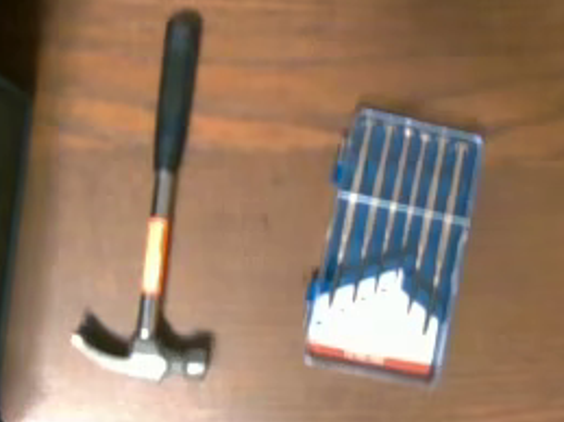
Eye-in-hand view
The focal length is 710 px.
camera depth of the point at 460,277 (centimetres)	37.6
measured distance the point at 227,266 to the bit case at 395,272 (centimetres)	8.7
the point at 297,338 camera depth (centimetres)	37.0
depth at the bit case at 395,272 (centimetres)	37.2
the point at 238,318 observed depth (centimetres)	36.9
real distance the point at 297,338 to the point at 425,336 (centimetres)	6.7
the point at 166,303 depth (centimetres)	36.8
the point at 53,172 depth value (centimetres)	36.9
